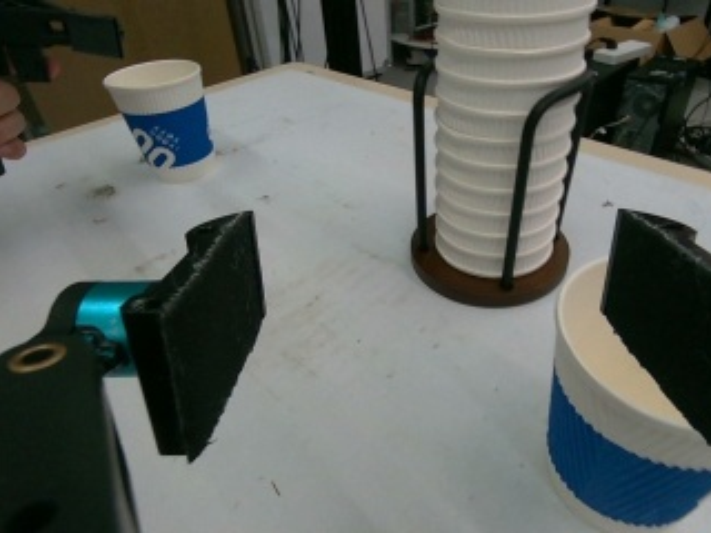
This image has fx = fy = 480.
[request] For my depth test, please say which of pixel (438, 274) and pixel (114, 269) is the farther object.
[reply] pixel (114, 269)
[request] Estimate the distance from the camera to pixel (238, 405). I need it in meters. Roughly is fine.
[reply] 0.25 m
[request] Which is further off, pixel (205, 300) or pixel (443, 154)?
[reply] pixel (443, 154)
[request] How far does the camera sit from pixel (274, 332) (meters)? Roughly is fine.
[reply] 0.29 m
[request] Measure pixel (274, 332) to pixel (238, 405), straight line. I need it in meters. Roughly is fine.
[reply] 0.05 m
[request] What's the camera's distance to pixel (403, 343) (meters)? Roughly is fine.
[reply] 0.28 m
